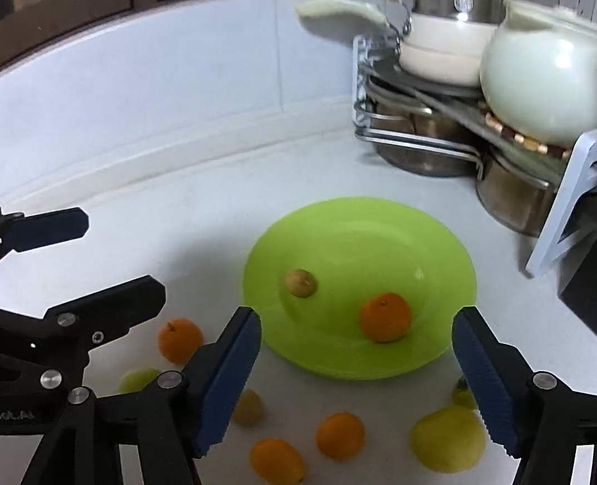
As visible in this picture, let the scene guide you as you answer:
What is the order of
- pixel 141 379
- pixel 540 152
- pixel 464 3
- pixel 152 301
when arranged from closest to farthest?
pixel 152 301 → pixel 141 379 → pixel 540 152 → pixel 464 3

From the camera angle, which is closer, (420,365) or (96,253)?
(420,365)

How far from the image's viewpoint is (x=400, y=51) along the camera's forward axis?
397 millimetres

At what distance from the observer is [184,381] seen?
77mm

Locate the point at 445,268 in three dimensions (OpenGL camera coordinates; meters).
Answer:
(0.142, -0.027, -0.311)

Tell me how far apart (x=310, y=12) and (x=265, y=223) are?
30.2cm

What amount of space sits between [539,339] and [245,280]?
0.28 metres

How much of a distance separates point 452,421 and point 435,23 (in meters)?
0.41

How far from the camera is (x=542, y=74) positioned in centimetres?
20.3

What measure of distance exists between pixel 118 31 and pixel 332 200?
0.39m

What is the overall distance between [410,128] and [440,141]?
42mm

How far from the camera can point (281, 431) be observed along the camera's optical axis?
0.23 meters

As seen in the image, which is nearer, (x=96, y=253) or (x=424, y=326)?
(x=424, y=326)

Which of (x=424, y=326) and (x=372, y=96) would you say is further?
(x=372, y=96)

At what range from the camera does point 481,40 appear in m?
0.31

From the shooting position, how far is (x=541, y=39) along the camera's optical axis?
0.19 meters

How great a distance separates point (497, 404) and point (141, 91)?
536 mm

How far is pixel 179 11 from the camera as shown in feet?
1.25

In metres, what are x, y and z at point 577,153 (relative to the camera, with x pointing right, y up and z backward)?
(0.211, 0.066, -0.191)

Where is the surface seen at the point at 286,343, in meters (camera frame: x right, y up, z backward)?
(-0.011, -0.081, -0.269)

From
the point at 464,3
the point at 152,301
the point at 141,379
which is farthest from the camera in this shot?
the point at 464,3

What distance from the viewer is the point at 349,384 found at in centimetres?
25.4

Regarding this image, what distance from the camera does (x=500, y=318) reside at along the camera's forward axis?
274 mm
